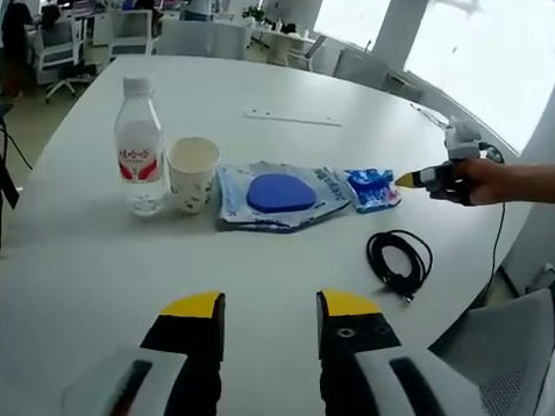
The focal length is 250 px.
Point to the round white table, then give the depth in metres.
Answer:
(78, 281), 0.193 metres

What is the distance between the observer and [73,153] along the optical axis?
1.021 ft

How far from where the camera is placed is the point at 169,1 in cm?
215.9

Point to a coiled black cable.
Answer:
[398,258]

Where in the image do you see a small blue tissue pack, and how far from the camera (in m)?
(370, 188), 0.437 m

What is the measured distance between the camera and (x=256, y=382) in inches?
7.41

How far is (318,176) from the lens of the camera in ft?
1.406

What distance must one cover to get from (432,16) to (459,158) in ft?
9.859

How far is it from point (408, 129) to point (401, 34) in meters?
2.503

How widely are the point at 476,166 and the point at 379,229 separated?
203mm

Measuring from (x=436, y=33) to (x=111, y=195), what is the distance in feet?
10.727

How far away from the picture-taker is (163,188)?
0.274m

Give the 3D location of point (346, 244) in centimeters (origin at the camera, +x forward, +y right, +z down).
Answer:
(34.5, 10.0, 5.4)

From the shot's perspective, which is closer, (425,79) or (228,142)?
(228,142)

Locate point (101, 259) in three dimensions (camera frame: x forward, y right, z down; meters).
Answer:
(0.223, -0.198, 0.064)

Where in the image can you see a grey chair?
[509, 351]

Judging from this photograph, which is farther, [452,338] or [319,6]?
[319,6]

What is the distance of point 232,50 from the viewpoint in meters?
1.013

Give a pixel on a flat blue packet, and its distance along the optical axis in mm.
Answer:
(279, 194), 365 mm

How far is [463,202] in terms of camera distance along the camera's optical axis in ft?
1.131

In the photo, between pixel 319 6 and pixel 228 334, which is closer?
pixel 228 334

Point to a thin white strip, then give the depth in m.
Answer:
[293,119], 0.605 m

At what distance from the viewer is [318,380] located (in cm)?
20.1
